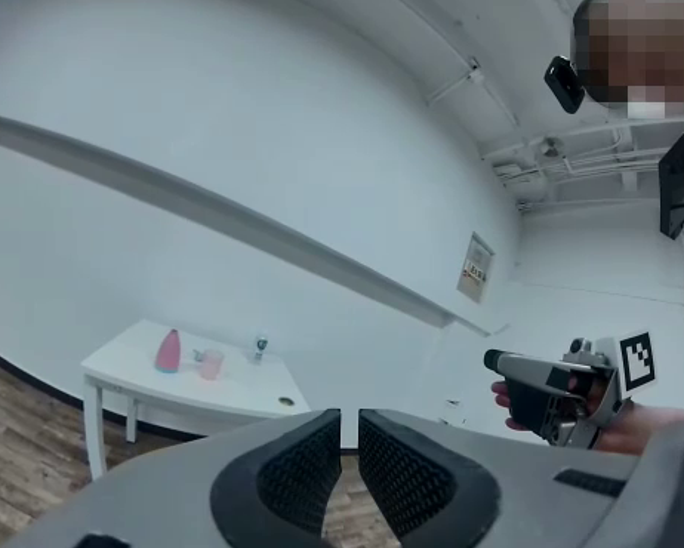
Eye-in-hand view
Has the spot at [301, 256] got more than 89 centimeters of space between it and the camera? Yes
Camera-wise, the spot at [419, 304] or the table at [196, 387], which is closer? Should be the table at [196, 387].
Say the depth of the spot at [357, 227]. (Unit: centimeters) Somewhere near 135.0 centimeters.
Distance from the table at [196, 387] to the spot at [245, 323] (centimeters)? Around 60.5 centimeters, point to point.
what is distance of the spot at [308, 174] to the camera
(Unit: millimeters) About 1221 millimeters.
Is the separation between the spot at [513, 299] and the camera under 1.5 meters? No
